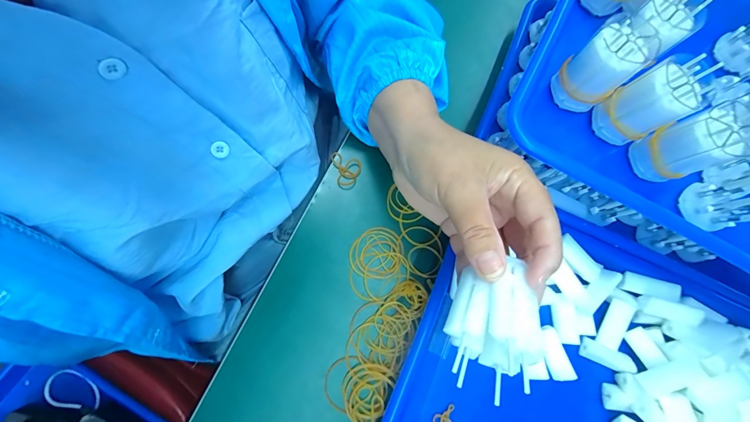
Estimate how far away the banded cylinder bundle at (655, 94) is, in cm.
23.5
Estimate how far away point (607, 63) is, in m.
0.218
